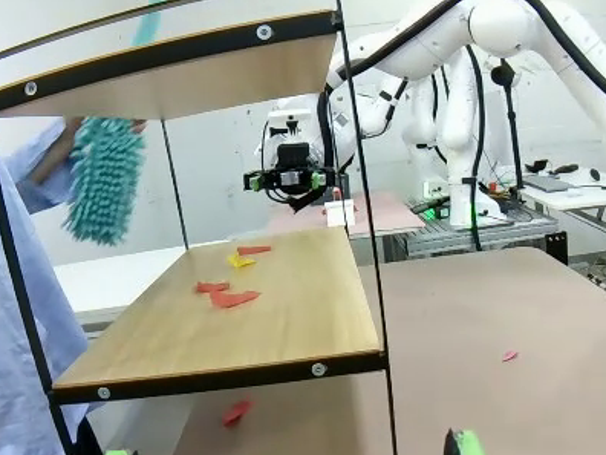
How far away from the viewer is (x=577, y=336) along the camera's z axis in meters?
0.64

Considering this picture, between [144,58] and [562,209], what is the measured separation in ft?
6.33

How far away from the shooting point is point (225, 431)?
536 millimetres

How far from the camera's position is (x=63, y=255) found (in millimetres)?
2221

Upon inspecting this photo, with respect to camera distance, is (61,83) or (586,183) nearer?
(61,83)

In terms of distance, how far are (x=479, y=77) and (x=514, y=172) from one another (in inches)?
30.76

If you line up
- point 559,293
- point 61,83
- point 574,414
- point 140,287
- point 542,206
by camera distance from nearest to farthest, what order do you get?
point 61,83
point 574,414
point 559,293
point 140,287
point 542,206

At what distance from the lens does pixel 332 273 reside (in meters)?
0.46

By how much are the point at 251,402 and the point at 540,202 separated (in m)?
1.79

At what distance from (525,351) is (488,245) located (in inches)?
53.93

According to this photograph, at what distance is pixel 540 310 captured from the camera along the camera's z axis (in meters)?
0.74

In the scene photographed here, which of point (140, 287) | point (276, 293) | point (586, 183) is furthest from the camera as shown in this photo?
point (586, 183)

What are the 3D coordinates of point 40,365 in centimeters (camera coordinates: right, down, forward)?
(-15.8, 8.1, 30.0)

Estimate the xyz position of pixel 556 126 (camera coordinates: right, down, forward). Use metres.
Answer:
(1.767, -0.730, 3.565)

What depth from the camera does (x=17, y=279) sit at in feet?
0.97

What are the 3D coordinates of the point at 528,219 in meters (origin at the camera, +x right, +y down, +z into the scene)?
(0.859, -0.044, 1.997)

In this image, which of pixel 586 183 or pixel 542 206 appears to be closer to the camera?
pixel 542 206

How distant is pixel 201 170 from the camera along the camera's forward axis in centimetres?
362.5

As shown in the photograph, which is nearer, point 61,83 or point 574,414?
point 61,83

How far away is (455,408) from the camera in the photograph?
0.52 metres

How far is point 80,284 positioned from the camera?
1336mm

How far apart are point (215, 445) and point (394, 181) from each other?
314.5 centimetres

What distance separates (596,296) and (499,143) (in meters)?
2.20
